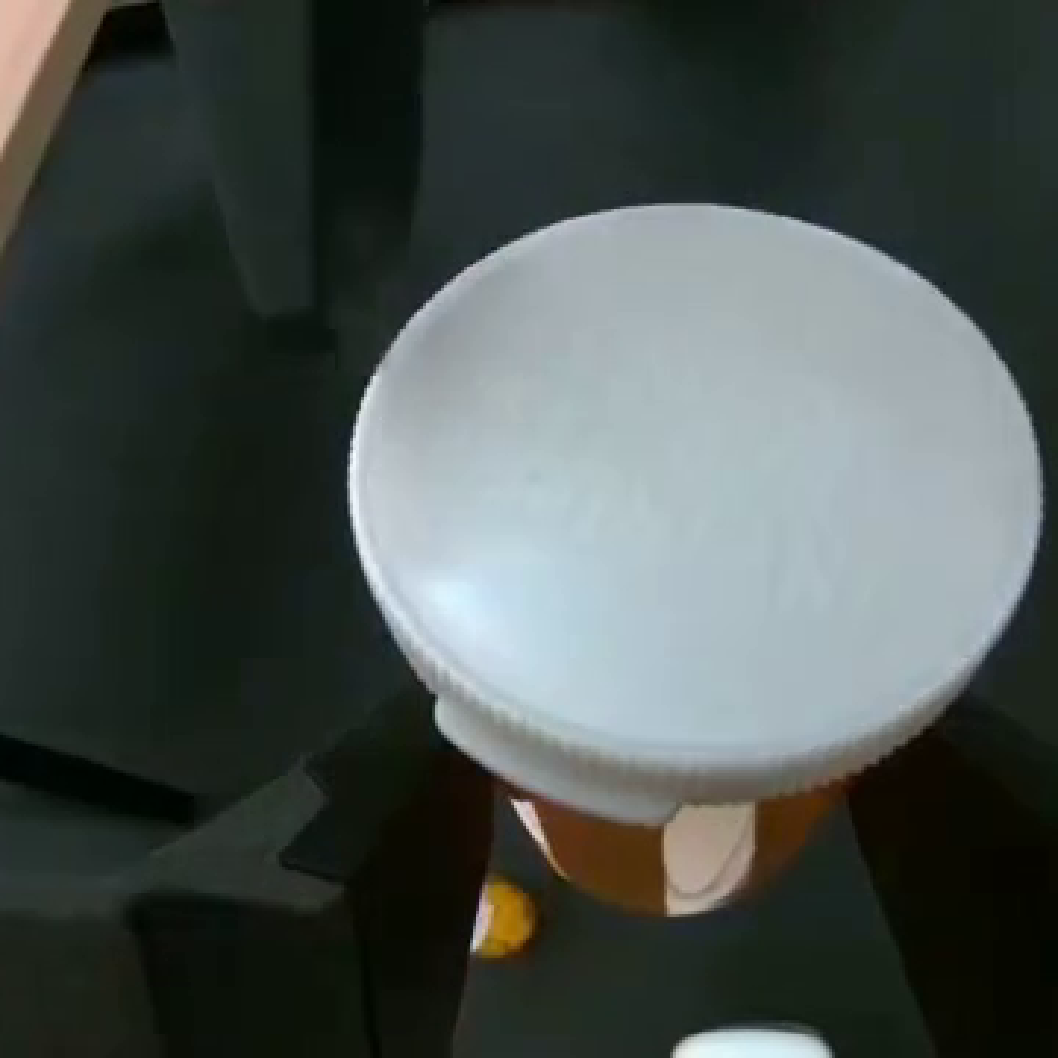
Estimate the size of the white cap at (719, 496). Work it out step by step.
True size ≈ 4.5 cm
Opposite edges: (370, 584), (1026, 420)
Size in pixels = sqrt((1026 - 370)^2 + (584 - 420)^2) = 676 px
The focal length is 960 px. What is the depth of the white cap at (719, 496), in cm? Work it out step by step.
Distance = focal length * true size / size in pixels = 960 * 4.5 / 676 = 6.4 cm
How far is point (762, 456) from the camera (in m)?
0.06
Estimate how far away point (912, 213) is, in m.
0.36
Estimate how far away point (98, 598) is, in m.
0.37
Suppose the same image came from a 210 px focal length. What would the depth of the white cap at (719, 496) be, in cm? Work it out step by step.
Distance = focal length * true size / size in pixels = 210 * 4.5 / 676 = 1.4 cm
